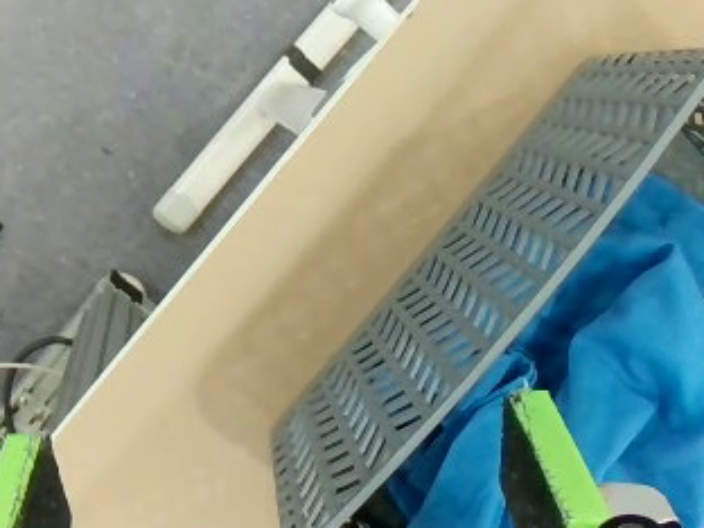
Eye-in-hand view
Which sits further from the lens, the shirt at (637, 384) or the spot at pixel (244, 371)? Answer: the spot at pixel (244, 371)
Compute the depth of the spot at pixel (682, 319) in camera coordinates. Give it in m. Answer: 0.340 m
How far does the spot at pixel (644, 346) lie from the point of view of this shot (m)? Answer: 0.345 m
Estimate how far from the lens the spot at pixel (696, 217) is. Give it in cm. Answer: 42.5 cm
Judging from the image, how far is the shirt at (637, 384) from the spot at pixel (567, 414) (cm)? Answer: 3.4 cm
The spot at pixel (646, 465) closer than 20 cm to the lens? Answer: no
